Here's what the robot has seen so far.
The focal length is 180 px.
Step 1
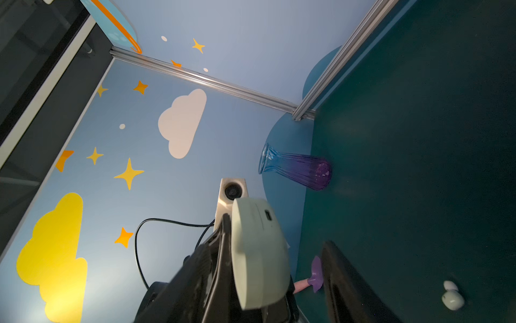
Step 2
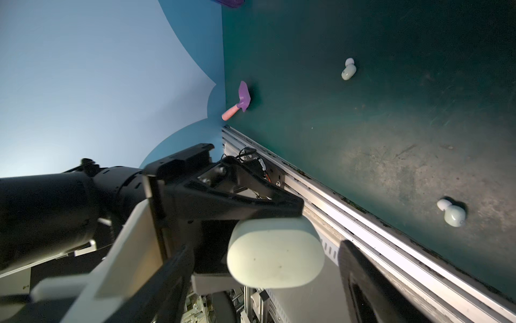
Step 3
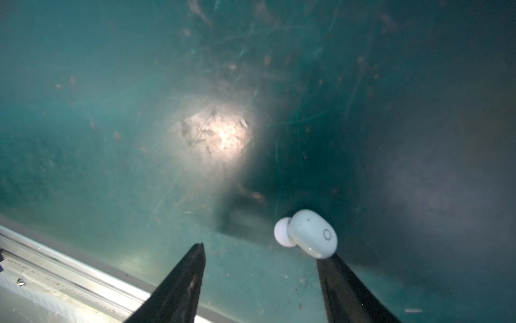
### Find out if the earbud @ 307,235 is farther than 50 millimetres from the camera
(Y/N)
Y

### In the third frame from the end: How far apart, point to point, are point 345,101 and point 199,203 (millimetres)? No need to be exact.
630 millimetres

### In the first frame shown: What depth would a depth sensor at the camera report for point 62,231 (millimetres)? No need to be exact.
619 millimetres

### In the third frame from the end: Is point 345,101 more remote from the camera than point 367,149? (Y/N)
Y

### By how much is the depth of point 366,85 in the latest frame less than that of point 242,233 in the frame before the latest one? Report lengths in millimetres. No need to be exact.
43 millimetres

